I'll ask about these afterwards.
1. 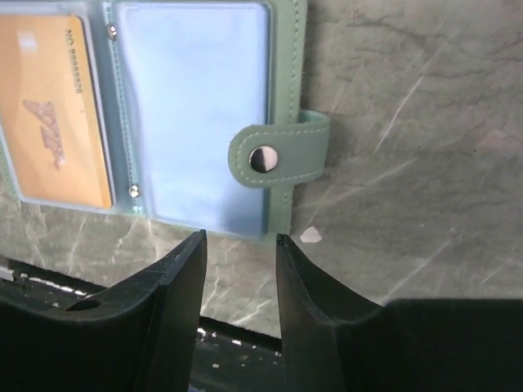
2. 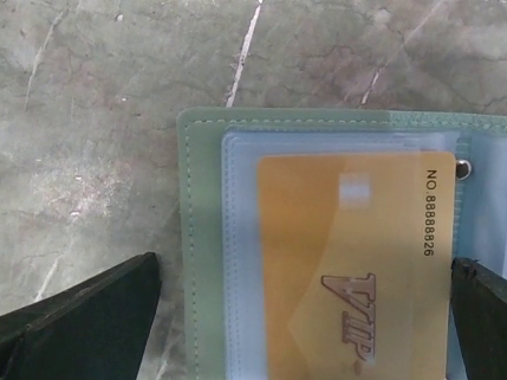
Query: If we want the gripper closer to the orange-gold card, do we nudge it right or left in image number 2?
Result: right
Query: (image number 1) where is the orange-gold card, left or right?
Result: left
